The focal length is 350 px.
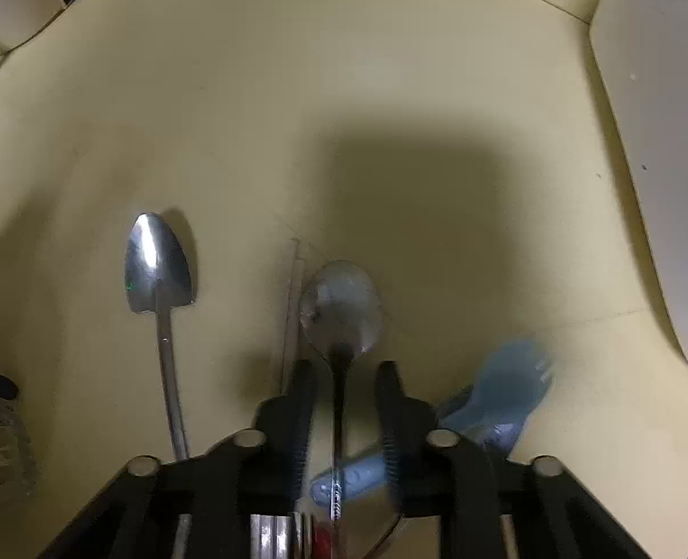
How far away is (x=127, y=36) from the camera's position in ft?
0.57

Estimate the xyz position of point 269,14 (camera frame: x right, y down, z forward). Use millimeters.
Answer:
(-49, -175, 179)

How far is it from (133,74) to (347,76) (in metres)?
0.14

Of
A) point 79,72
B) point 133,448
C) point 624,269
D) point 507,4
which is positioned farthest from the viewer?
point 507,4

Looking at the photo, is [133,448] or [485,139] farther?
[485,139]

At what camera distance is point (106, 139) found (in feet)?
0.49

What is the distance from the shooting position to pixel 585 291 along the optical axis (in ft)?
0.45

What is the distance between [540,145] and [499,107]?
0.03 meters

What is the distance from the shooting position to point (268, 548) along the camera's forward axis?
0.335ft

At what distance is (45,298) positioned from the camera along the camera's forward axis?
12.7cm

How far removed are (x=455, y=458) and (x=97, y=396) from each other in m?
0.14

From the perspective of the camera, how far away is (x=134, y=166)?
0.480ft

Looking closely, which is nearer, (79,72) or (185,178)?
(185,178)

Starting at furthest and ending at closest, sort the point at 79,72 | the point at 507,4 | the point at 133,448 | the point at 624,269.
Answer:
the point at 507,4 > the point at 79,72 > the point at 624,269 > the point at 133,448

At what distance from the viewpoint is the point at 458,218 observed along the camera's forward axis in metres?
0.14

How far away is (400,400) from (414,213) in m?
0.08

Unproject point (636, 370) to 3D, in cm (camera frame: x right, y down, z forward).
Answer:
(15.1, 4.7, 12.9)

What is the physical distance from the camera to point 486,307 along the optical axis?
135 millimetres

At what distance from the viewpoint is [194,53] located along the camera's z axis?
0.17 metres

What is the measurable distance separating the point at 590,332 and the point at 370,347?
0.351 ft

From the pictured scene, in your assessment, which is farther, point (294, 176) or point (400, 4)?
point (400, 4)

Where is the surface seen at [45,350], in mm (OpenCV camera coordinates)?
(-144, 34, 121)

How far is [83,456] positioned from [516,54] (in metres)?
0.34
